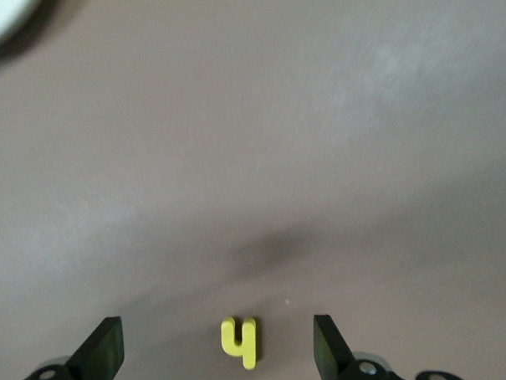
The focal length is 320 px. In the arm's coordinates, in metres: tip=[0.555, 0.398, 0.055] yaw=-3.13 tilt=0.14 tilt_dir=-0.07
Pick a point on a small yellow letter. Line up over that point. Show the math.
Small yellow letter: at (244, 347)
Where the gripper would land: (236, 279)
Gap right in the picture ≈ 0.006 m
Gap up in the picture ≈ -0.045 m
Picture right, in the arm's axes = (cos(yaw), sin(yaw)) = (cos(-3.13), sin(-3.13)) = (-1.000, -0.012)
Picture up, in the arm's axes = (-sin(yaw), cos(yaw)) = (0.012, -1.000)
Move = gap right × picture right + gap up × picture up = 0.006 × (-1.000, -0.012) + (-0.045) × (0.012, -1.000) = (-0.007, 0.045) m
Goal = tip + move = (0.555, 0.398) + (-0.007, 0.045) = (0.548, 0.443) m
Distance to move = √((-0.007)² + 0.045²) = 0.046 m
Lined up before the move (within 0.02 m)? 0.046 ≥ 0.02, so no
